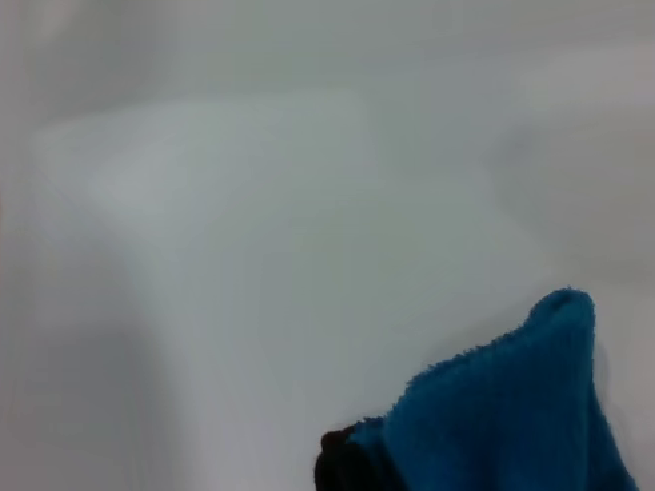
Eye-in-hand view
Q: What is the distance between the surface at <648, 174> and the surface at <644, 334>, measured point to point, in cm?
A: approx. 5.0 cm
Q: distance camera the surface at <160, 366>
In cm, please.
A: approx. 24.4 cm
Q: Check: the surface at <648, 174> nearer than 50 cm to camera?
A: yep
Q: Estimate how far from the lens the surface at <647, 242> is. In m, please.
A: approx. 0.237 m
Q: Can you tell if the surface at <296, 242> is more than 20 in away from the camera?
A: nope
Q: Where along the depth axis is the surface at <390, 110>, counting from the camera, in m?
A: approx. 0.271 m
